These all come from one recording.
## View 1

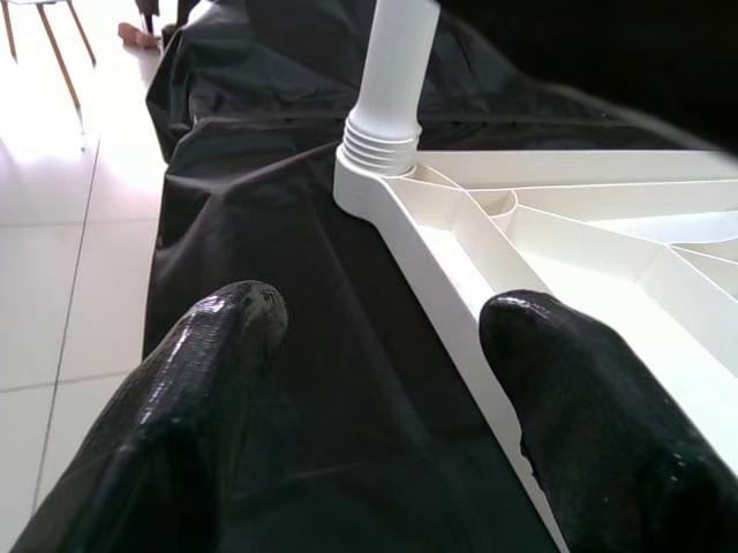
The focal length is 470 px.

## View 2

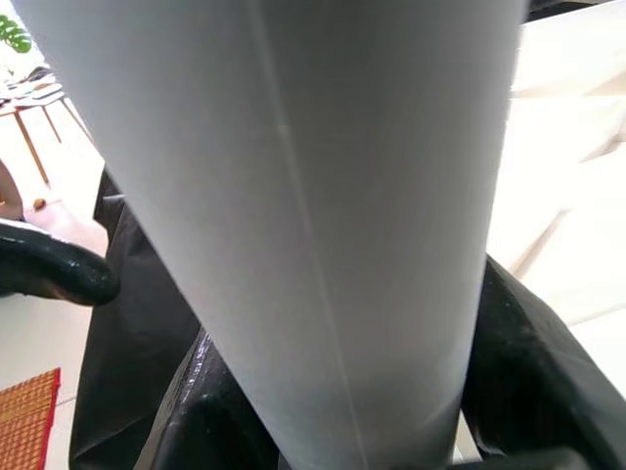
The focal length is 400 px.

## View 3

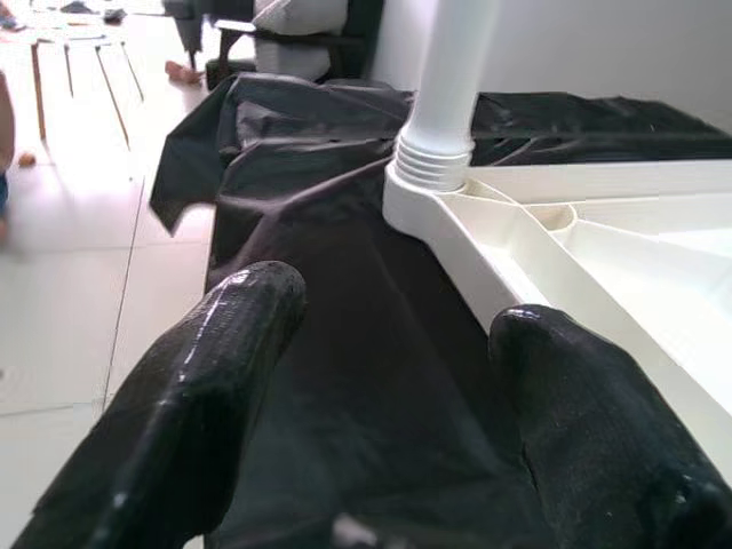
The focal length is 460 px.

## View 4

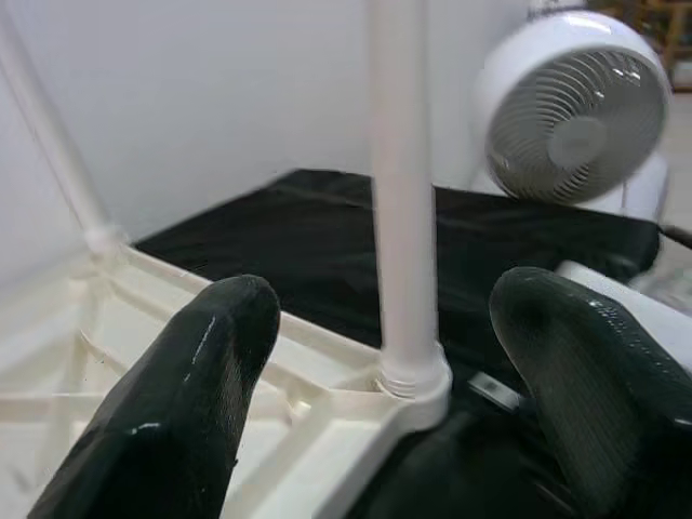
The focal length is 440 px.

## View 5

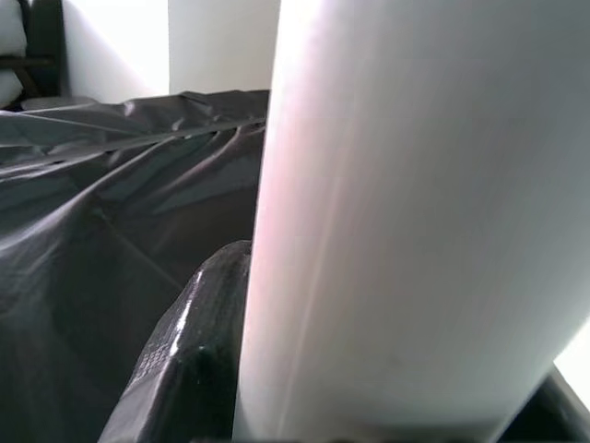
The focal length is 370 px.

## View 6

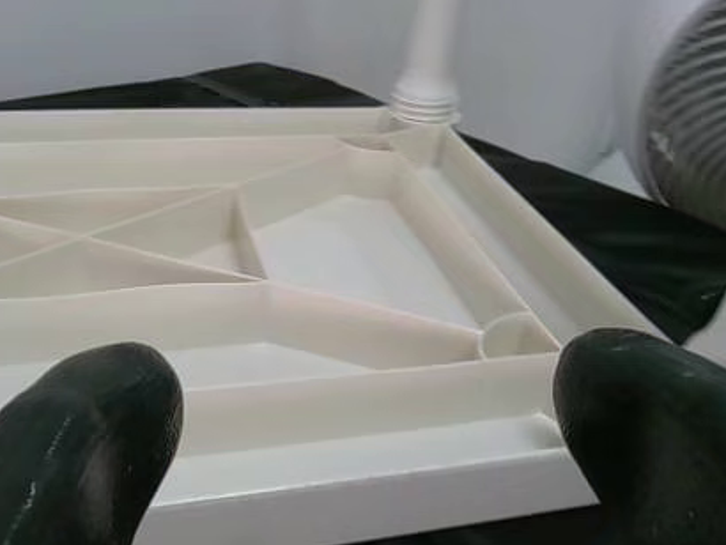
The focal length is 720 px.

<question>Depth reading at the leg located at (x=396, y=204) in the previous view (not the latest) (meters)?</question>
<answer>0.044</answer>
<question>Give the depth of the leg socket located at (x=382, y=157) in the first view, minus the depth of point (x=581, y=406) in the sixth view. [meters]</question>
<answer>0.186</answer>
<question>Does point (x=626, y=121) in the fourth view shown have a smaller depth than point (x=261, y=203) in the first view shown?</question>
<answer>Nope</answer>
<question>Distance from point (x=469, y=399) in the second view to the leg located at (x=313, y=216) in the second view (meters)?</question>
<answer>0.041</answer>
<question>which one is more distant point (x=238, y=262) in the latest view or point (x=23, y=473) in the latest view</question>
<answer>point (x=238, y=262) in the latest view</answer>
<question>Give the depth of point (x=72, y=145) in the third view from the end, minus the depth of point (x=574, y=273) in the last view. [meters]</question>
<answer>0.143</answer>
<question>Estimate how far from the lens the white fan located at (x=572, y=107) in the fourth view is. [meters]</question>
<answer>0.550</answer>
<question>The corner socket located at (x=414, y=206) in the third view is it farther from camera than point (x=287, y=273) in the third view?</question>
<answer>Yep</answer>
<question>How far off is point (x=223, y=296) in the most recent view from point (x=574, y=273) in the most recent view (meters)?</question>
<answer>0.140</answer>
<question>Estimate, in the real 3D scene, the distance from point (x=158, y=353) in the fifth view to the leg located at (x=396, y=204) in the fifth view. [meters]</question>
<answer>0.044</answer>
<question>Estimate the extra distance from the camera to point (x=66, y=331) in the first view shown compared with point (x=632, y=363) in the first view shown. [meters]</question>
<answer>0.902</answer>
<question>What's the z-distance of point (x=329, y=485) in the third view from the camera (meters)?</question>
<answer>0.172</answer>
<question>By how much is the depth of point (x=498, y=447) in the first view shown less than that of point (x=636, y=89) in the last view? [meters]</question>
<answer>0.305</answer>
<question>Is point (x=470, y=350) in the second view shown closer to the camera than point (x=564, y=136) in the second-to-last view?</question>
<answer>Nope</answer>
